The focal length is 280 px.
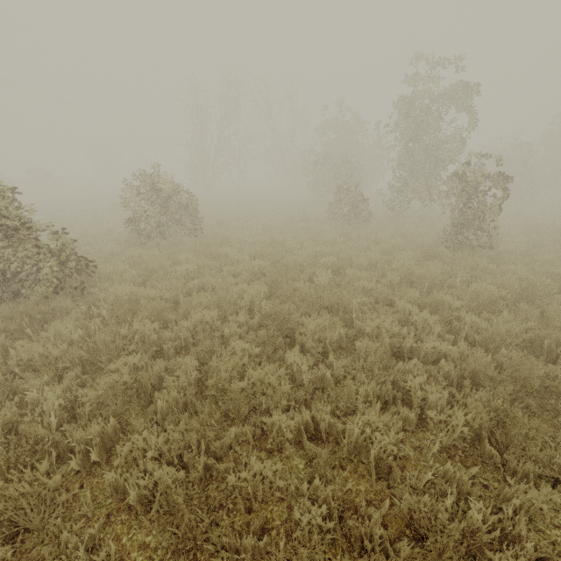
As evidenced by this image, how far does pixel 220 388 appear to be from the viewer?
371 cm

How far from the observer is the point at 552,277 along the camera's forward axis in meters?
7.47

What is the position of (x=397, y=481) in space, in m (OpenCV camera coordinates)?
(1.12, 1.92, 2.67)

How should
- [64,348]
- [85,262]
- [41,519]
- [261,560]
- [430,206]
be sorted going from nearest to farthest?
[261,560], [41,519], [64,348], [85,262], [430,206]

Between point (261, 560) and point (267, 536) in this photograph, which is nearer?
point (261, 560)

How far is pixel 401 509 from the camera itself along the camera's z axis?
2674 millimetres

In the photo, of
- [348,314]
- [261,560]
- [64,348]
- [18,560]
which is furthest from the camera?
[348,314]

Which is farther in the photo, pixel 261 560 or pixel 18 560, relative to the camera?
pixel 18 560

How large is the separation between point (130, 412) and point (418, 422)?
3.78 meters

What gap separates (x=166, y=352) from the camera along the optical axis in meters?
4.77

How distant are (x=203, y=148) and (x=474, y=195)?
24.3 meters

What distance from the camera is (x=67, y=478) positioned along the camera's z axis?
9.68 ft

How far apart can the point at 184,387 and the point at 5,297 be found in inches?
219

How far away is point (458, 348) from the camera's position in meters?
4.59

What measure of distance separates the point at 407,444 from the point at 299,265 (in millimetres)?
5666

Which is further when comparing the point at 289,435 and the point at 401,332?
the point at 401,332

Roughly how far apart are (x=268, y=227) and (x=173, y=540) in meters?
11.4

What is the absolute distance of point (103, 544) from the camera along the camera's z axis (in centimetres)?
243

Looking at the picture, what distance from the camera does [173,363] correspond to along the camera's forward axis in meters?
4.52

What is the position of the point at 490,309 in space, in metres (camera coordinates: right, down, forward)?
(4.32, 0.60, 5.77)

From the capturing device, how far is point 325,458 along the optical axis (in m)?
2.77

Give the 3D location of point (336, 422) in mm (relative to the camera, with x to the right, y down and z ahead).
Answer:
(660, 1678, 3324)
